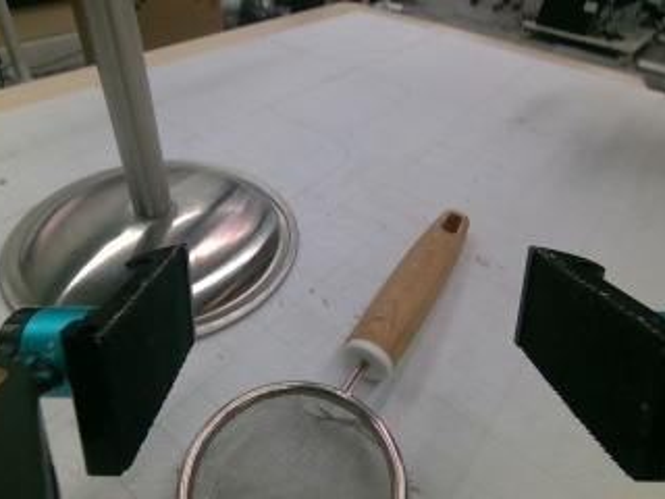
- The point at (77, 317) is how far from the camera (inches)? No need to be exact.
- 3 inches
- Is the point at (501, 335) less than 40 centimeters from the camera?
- Yes
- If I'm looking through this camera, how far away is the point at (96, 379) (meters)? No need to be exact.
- 0.07 meters
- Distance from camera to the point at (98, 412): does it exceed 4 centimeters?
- Yes
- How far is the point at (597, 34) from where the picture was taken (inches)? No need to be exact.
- 109 inches
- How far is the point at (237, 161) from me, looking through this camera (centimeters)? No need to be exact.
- 30 centimeters
